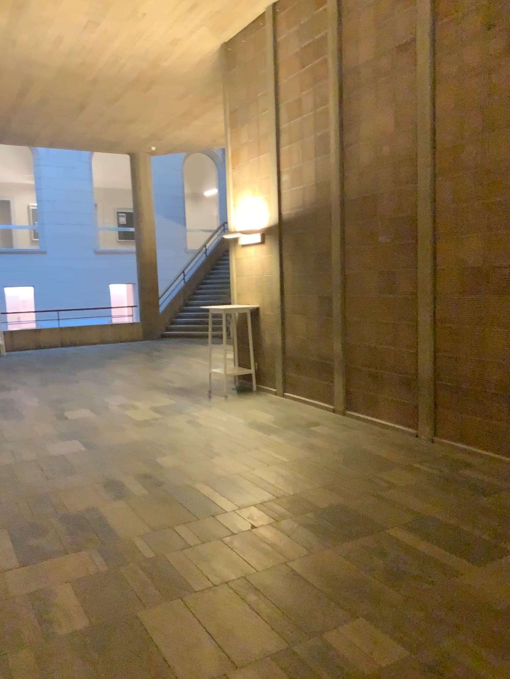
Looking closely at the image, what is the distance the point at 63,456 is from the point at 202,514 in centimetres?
177

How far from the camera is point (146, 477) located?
4355 mm

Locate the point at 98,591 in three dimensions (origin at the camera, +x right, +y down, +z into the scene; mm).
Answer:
(-768, 1282, 2791)

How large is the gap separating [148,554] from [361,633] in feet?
4.22

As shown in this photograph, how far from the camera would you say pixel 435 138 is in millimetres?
4879

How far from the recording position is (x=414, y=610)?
2.57 metres

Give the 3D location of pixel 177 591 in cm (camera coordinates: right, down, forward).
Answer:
(-37, 128, 278)

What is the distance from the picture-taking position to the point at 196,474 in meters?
4.40

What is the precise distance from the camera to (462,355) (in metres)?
4.74

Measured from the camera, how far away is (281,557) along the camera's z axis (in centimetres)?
310

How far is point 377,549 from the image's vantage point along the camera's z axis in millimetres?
3148

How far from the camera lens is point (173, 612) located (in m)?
2.60

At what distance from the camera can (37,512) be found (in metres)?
3.78

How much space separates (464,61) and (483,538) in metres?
3.62

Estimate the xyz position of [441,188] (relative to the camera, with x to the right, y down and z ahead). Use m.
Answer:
(1.60, -1.23, 4.84)

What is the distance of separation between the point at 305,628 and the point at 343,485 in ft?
5.61
